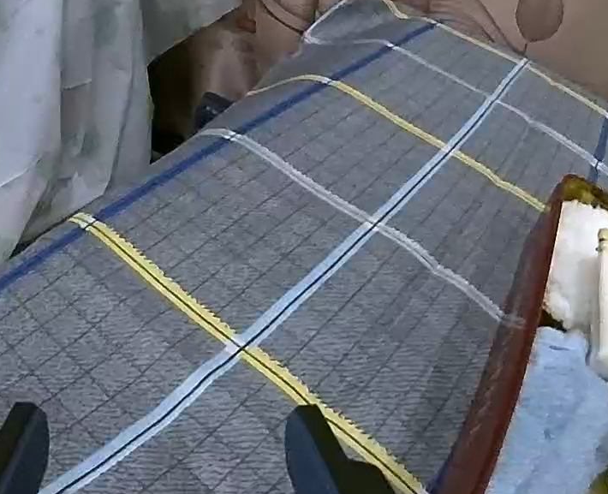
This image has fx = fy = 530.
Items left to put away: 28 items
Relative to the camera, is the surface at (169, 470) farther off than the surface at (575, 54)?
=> no
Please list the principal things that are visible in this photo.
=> Checked fabric, pale drape, container holding folded cloths, gripper fingers
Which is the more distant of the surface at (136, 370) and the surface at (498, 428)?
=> The surface at (136, 370) sits farther back.
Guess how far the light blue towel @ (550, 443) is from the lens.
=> The light blue towel @ (550, 443) sits about 0.174 m away.
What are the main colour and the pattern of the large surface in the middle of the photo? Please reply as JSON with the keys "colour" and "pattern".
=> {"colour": "grey", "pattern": "checked"}
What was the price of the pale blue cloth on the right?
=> The photo cannot show its price.
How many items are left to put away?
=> 28 items
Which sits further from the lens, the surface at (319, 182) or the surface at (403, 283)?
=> The surface at (319, 182).
